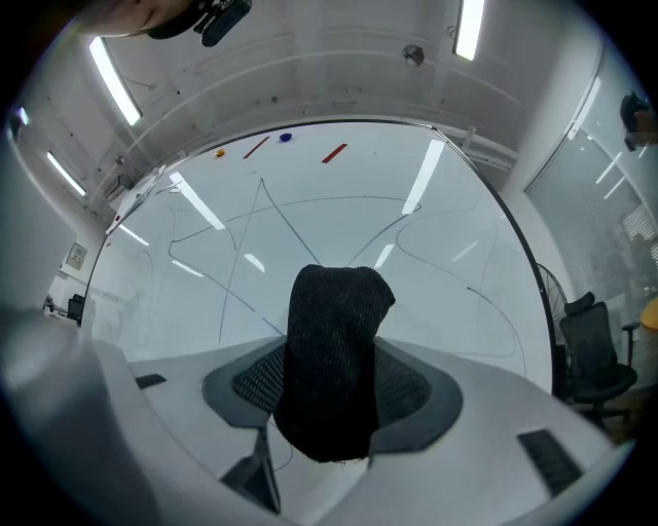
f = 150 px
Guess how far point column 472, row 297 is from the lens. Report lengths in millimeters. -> 126 mm
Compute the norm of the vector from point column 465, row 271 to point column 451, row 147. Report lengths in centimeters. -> 34 cm
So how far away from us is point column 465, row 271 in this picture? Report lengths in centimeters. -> 14 cm
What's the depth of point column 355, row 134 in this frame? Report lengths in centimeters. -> 28 cm
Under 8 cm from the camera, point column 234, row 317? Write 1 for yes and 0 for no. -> 0
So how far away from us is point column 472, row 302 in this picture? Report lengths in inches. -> 5 in
